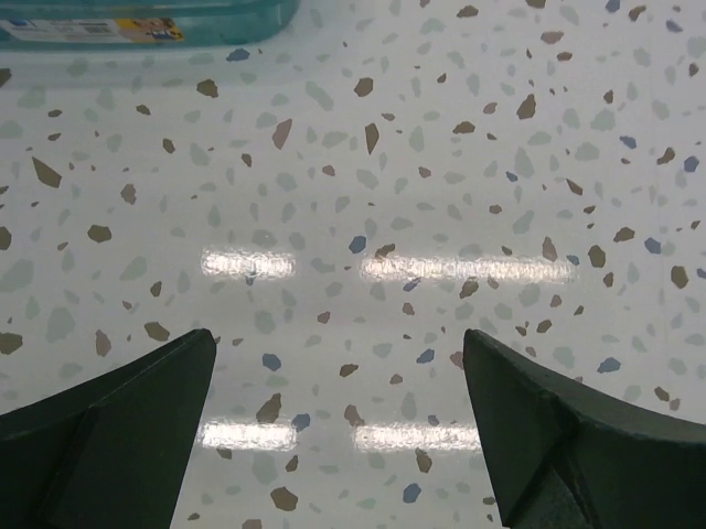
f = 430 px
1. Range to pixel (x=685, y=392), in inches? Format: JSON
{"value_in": 13.4}
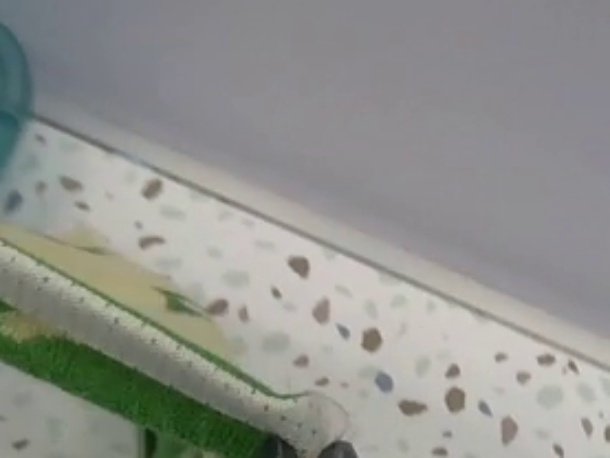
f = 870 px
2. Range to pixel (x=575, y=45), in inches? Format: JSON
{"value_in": 18.1}
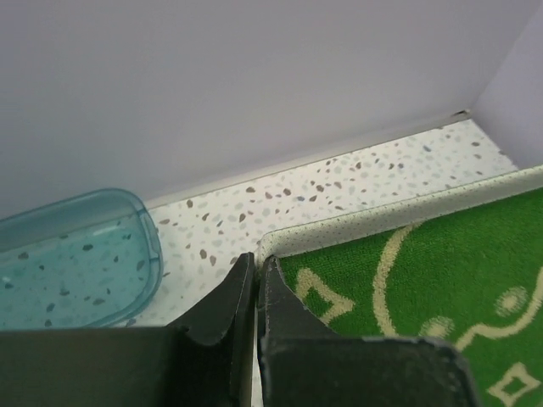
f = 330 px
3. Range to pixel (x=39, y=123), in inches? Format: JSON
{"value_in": 18.8}
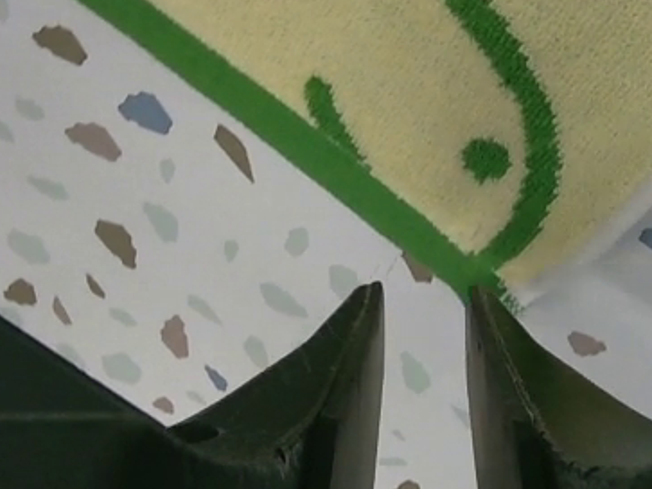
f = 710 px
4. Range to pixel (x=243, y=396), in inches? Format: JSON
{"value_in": 3.6}
